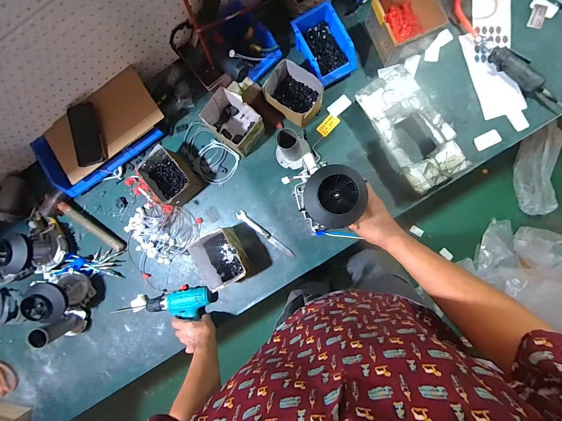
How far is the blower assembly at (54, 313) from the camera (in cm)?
74.9
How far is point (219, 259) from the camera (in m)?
0.69
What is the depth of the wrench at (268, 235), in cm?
77.2
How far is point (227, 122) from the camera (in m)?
0.70
